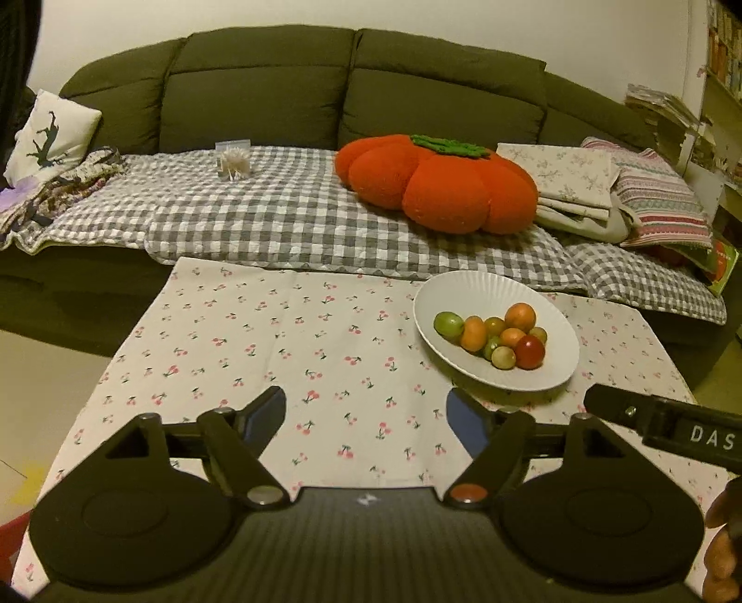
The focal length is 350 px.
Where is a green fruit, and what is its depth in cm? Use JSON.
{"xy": [449, 323], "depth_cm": 37.1}
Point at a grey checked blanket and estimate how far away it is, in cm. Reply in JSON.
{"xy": [241, 214], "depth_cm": 48.4}
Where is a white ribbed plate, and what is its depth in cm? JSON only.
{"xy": [469, 290], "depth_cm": 45.3}
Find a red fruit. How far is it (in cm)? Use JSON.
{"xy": [530, 351], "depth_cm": 34.7}
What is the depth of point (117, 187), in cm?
62.1
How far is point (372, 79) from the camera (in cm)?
82.5
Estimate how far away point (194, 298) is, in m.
0.420
